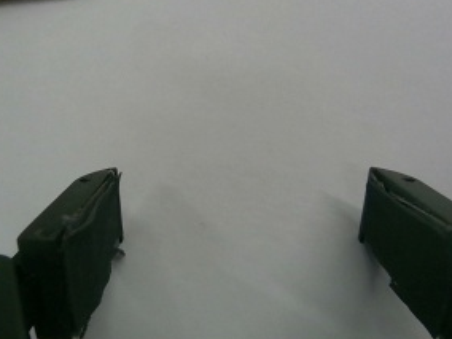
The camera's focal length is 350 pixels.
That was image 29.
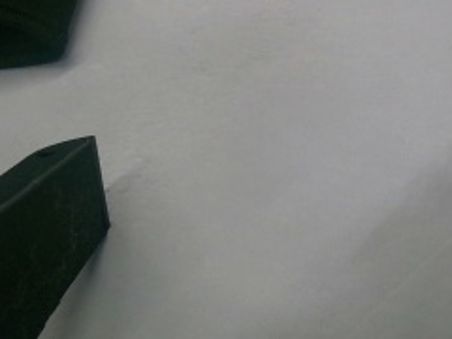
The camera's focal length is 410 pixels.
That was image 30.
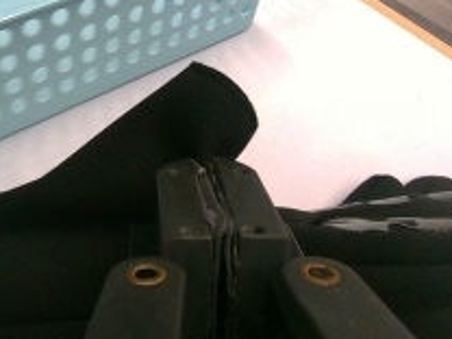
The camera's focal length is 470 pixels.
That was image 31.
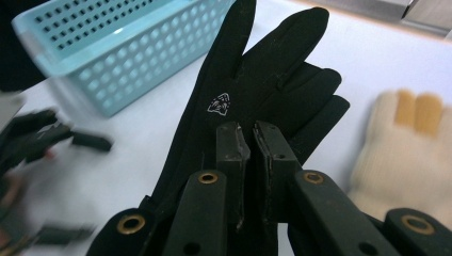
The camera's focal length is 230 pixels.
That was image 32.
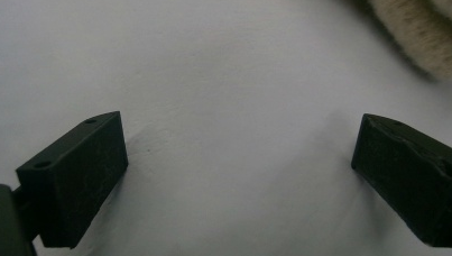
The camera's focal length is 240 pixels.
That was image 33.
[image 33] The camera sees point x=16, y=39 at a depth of 4.8 inches.
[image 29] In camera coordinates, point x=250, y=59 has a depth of 5.8 inches.
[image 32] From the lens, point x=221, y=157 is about 3.1 inches away.
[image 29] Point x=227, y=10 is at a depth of 6.4 inches.
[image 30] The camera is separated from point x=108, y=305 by 3.7 inches.
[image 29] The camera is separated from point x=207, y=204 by 4.5 inches.
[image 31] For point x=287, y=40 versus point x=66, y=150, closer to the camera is point x=66, y=150.
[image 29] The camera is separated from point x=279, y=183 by 4.7 inches.
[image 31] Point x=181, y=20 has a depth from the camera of 11.3 inches.
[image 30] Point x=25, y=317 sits 2.6 inches from the camera.
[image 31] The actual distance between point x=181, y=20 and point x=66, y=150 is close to 4.2 inches.
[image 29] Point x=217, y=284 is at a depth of 4.0 inches.
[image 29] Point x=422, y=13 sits 6.5 inches from the camera.
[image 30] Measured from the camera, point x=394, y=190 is 3.9 inches away.
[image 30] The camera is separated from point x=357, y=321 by 3.4 inches.
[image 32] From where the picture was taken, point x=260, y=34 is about 14.2 inches away.
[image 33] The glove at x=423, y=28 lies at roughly 4.4 inches from the camera.
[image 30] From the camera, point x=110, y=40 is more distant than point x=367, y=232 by 1.1 inches.
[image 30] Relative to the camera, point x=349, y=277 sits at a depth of 3.6 inches.
